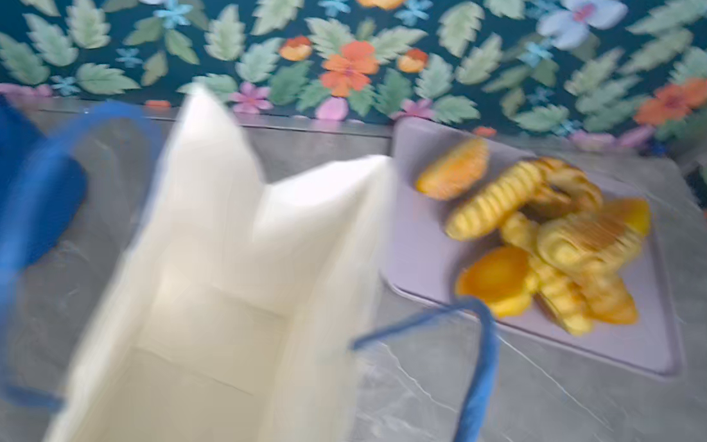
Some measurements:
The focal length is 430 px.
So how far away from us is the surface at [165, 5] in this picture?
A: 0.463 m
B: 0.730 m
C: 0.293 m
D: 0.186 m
A
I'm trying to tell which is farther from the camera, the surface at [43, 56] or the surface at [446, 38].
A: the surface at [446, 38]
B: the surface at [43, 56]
A
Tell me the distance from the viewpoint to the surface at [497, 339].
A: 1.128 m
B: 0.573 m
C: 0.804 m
B
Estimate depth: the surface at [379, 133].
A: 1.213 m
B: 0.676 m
B
